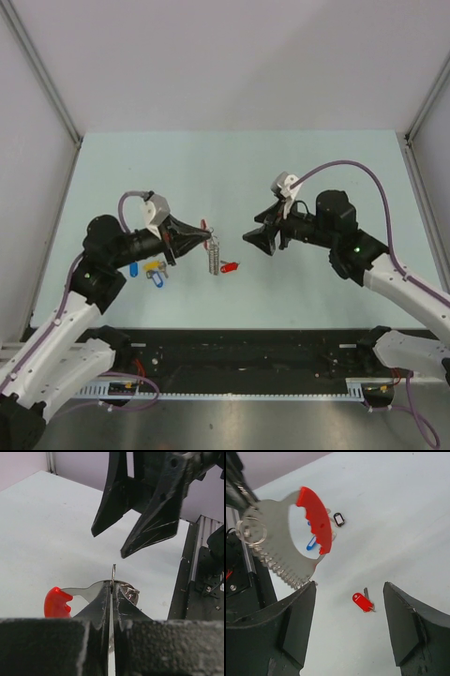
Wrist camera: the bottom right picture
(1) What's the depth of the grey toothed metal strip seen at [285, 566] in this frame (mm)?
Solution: Approximately 189 mm
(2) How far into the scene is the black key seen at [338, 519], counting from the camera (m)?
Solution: Approximately 0.485 m
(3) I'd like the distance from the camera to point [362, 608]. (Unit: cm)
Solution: Approximately 36.5 cm
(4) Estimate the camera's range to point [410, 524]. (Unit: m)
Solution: Approximately 0.436 m
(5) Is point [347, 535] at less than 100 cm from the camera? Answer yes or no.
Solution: Yes
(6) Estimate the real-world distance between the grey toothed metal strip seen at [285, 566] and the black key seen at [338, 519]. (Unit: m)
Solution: Approximately 0.324 m
